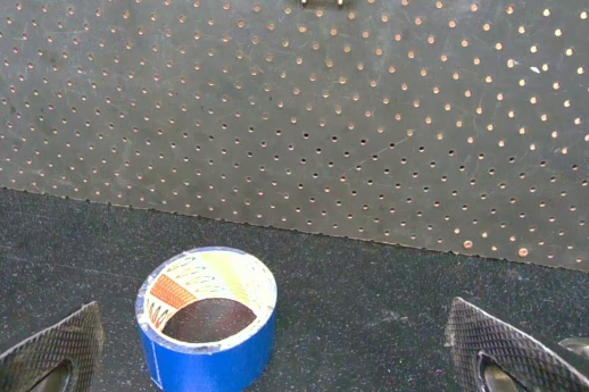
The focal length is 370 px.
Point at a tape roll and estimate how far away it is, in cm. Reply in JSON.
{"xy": [205, 353], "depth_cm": 20.1}
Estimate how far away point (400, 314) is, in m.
0.296
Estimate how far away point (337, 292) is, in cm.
31.3
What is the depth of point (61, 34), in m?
0.338
